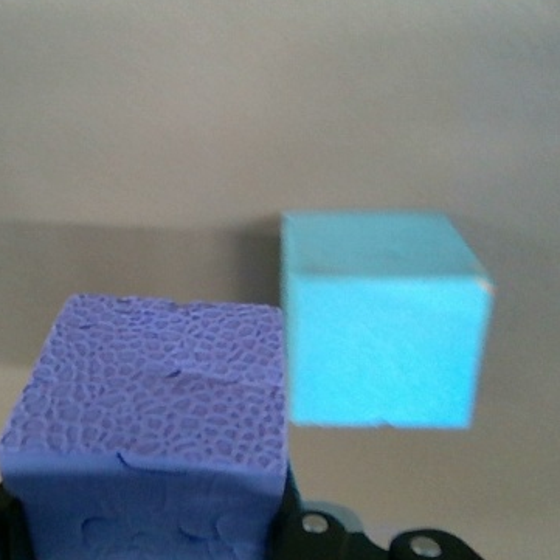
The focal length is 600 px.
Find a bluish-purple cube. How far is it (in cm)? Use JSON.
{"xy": [143, 445], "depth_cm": 11.7}
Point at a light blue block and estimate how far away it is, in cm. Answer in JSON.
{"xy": [387, 292], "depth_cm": 18.7}
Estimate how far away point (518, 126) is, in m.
0.217
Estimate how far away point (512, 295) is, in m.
0.246
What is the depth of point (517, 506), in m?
0.296
